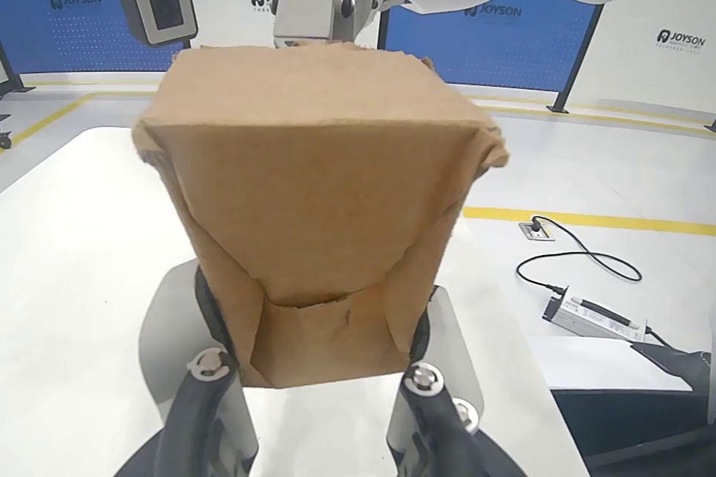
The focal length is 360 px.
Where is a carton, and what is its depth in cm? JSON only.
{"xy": [316, 177], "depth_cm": 6.7}
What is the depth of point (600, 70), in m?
2.589
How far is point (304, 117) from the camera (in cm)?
6.2
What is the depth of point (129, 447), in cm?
22.4
